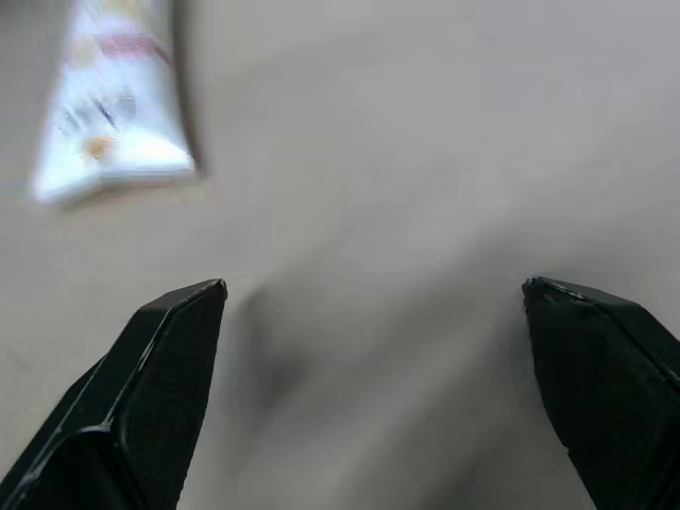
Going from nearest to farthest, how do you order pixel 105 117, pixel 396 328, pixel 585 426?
pixel 585 426
pixel 396 328
pixel 105 117

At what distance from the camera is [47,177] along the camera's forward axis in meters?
0.14

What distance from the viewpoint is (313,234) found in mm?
121

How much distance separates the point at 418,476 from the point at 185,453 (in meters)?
0.04

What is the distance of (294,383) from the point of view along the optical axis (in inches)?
3.88

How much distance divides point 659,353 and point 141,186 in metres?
0.14

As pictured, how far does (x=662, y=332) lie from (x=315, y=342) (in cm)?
6.9

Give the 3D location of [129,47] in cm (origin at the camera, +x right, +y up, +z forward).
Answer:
(-7.6, 7.6, 15.3)

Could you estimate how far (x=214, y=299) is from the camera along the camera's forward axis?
0.09m

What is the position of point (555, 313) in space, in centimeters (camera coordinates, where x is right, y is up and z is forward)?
(4.4, -1.2, 8.3)

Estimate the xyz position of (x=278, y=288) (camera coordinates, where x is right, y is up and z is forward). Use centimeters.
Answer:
(-1.5, -0.9, 11.3)

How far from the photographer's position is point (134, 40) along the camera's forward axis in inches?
6.11

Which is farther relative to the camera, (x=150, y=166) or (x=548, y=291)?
(x=150, y=166)

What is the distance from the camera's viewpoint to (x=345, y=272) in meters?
0.11

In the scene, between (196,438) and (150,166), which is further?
(150,166)

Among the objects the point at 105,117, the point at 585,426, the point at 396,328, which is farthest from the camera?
the point at 105,117

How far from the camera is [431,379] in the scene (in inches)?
3.76

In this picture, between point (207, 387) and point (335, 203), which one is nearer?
point (207, 387)

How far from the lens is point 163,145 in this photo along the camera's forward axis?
13.8 cm

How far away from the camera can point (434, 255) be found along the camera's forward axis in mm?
111

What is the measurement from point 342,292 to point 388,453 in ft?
0.13

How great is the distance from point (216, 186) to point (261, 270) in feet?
0.13
